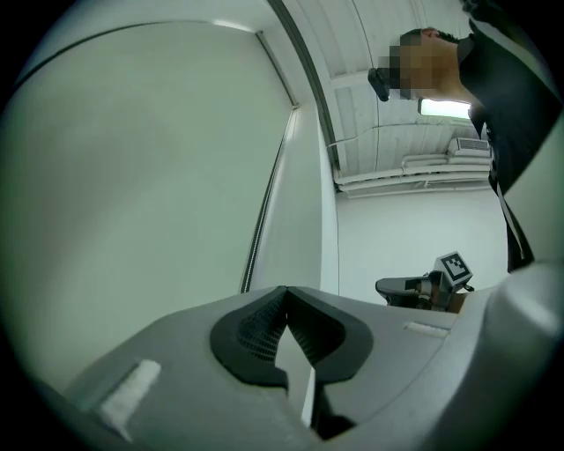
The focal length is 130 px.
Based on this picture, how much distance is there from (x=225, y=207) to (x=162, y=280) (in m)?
0.23

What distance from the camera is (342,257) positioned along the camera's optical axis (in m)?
1.65

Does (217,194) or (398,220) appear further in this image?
(398,220)

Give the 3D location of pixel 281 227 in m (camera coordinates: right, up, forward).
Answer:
(-0.001, -0.016, 0.463)

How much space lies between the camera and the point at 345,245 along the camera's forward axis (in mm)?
1696

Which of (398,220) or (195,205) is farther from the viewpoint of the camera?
(398,220)

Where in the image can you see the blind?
(140,166)

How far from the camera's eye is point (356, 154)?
158.9 centimetres

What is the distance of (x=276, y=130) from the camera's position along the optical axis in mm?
651

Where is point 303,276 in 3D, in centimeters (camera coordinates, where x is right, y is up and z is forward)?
(6.1, -14.8, 35.2)

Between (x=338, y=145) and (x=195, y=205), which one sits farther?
(x=338, y=145)

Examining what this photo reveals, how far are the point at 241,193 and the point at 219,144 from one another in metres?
0.16

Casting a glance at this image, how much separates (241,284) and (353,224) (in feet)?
5.94

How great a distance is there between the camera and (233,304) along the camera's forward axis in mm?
77

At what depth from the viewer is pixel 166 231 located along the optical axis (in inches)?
8.03

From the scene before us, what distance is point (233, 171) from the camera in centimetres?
37.1

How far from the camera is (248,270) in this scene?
16.24 inches

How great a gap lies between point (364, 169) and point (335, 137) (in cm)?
82.5
